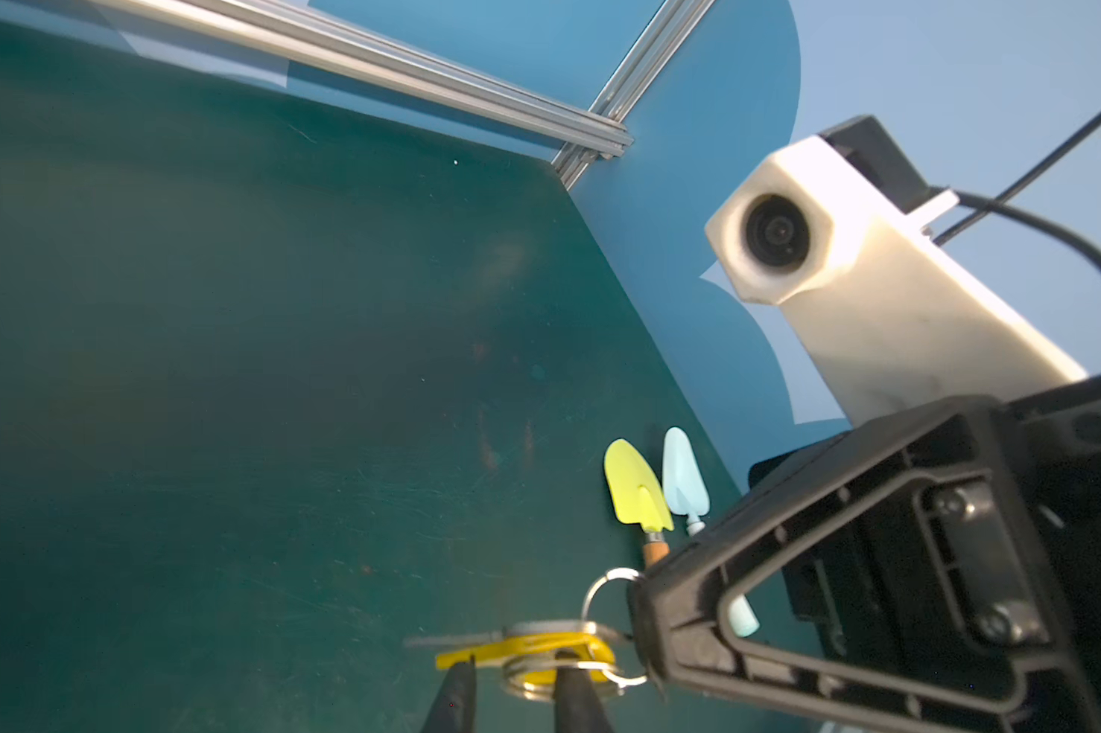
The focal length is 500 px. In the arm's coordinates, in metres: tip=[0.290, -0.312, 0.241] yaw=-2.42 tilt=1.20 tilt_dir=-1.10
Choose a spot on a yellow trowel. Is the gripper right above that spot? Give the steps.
Yellow trowel: pixel (634, 494)
Spot straight below the gripper: (510, 676)
Gap right in the image: about 0.274 m
Gap up in the image: about 0.195 m
Image right, in the arm's axes = (cos(yaw), sin(yaw)) = (cos(-2.42), sin(-2.42)) = (-0.751, -0.661)
Image up, in the arm's axes = (-sin(yaw), cos(yaw)) = (0.661, -0.751)
Move = gap right * image right + gap up * image up = 0.274 * (-0.751, -0.661) + 0.195 * (0.661, -0.751) = (-0.077, -0.328) m
New position = tip + move = (0.290, -0.312) + (-0.077, -0.328) = (0.213, -0.640) m
Distance to move = sqrt((-0.077)^2 + (-0.328)^2) = 0.337 m
Lined up (within 0.02 m)? 0.337 >= 0.02, so no
